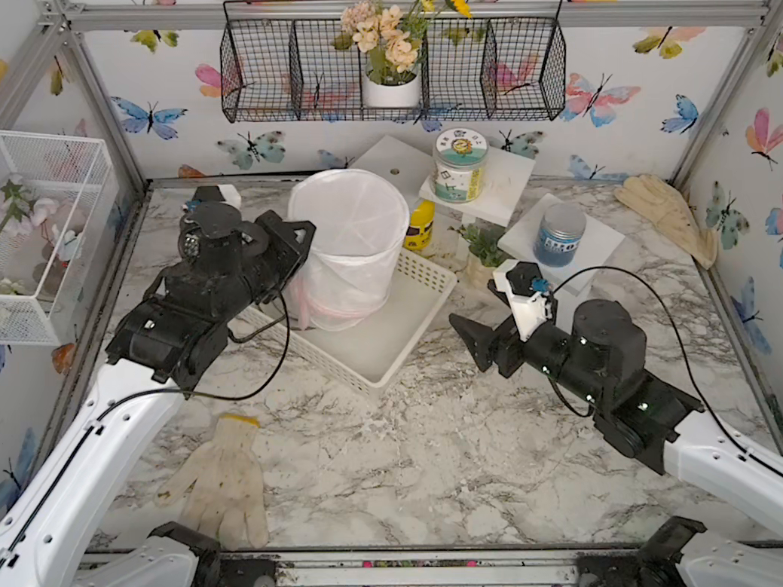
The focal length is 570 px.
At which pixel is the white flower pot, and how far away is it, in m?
(407, 94), 0.929 m
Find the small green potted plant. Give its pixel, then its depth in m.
(483, 240), 1.007 m
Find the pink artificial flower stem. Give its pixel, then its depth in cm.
(18, 209), 76.2 cm
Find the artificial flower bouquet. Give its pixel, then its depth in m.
(390, 40), 0.824 m
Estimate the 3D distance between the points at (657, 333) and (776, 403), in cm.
21.6
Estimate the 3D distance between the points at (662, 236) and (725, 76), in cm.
31.9
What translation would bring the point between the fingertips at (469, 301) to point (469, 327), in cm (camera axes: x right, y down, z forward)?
-0.9, 2.5, -6.6
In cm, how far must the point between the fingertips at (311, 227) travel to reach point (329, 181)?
8.6
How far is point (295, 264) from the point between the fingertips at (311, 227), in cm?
10.4
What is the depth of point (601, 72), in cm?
109.4
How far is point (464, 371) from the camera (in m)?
0.96
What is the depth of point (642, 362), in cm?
59.9
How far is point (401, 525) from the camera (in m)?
0.81
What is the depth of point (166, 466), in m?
0.86
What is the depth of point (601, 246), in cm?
93.6
